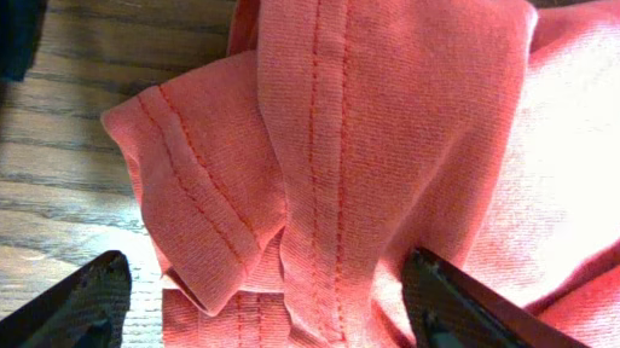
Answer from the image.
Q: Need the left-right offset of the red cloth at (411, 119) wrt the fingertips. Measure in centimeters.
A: right by 3.1
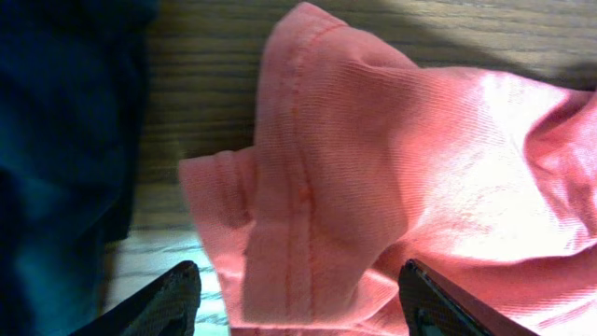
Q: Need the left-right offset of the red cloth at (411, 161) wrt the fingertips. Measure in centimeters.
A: right by 3.8
